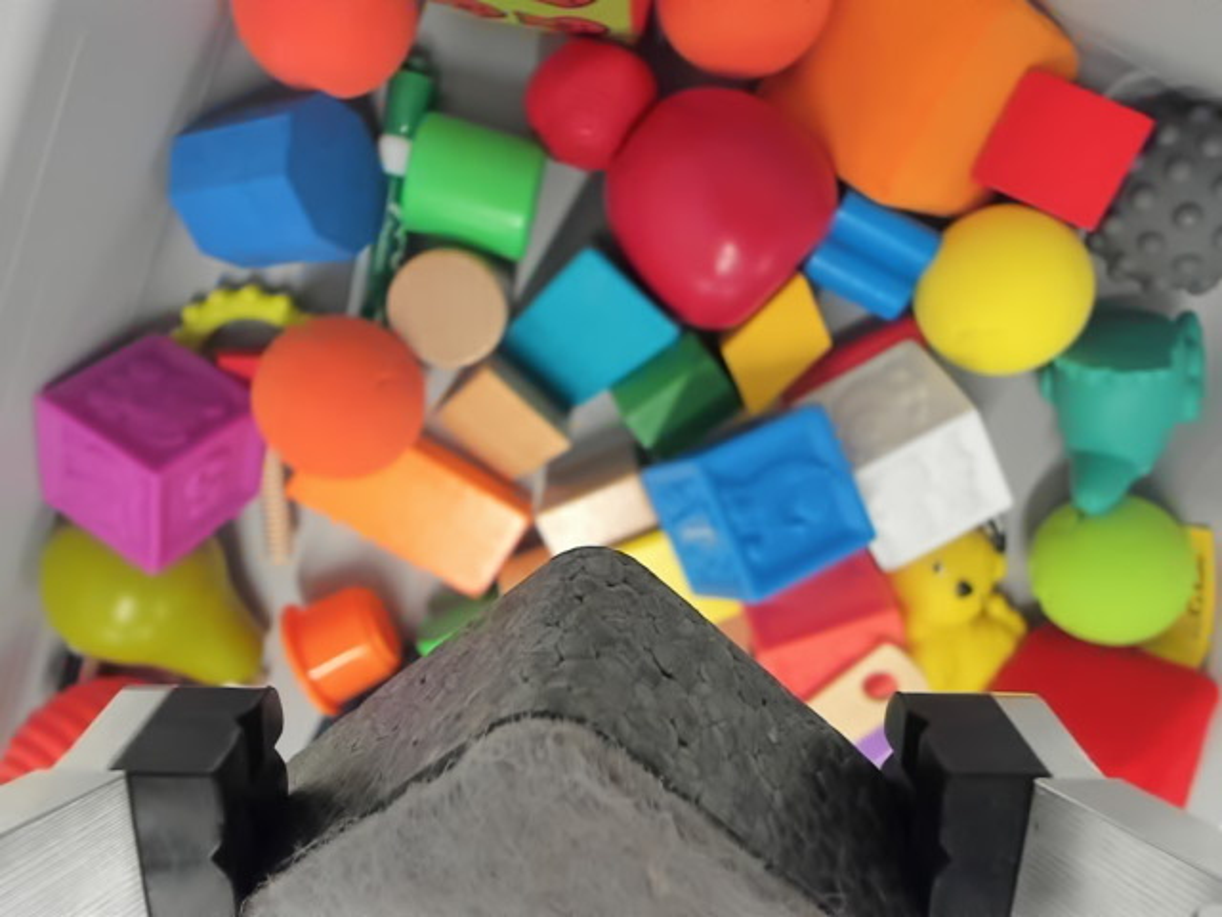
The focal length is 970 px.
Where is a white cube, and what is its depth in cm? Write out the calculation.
Pixel: (925, 449)
Edge pixels: (861, 362), (954, 537)
Span in the image = √((954 − 861)² + (537 − 362)²) = 198 px
Actual span ≈ 7.7 cm
Depth = focal length × actual span ÷ span in the image = 970 × 7.7 ÷ 198 = 37.7 cm
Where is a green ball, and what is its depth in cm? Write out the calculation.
Pixel: (1110, 570)
Edge pixels: (1107, 512), (1120, 644)
Span in the image = √((1120 − 1107)² + (644 − 512)²) = 133 px
Actual span ≈ 5.3 cm
Depth = focal length × actual span ÷ span in the image = 970 × 5.3 ÷ 133 = 38.7 cm
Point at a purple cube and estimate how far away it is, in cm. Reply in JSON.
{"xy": [149, 446], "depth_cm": 33.4}
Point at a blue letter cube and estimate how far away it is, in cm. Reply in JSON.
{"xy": [760, 501], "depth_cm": 33.3}
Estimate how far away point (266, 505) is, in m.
0.40
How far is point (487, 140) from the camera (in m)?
0.35
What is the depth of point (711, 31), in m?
0.32
